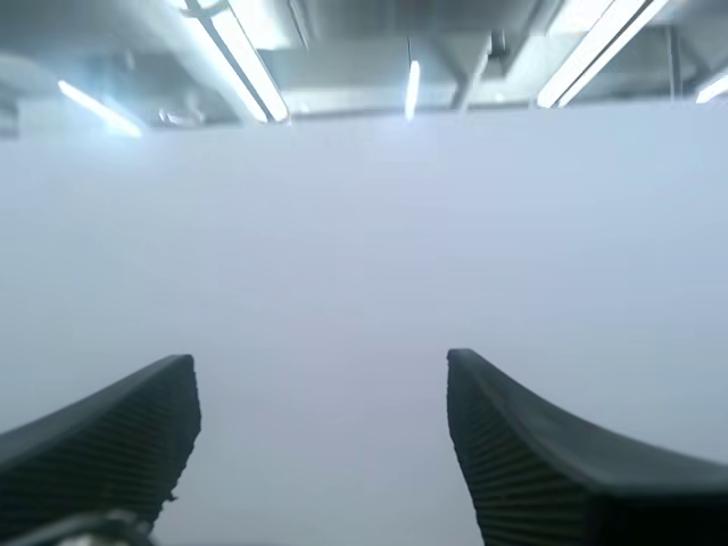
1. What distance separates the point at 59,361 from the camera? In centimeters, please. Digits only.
39.9
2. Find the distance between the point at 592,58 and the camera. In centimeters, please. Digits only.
204.0
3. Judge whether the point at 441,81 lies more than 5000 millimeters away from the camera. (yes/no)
no
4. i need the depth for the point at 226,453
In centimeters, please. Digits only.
39.4
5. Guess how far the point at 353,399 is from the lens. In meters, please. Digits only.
0.395
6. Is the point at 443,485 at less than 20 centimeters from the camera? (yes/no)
no
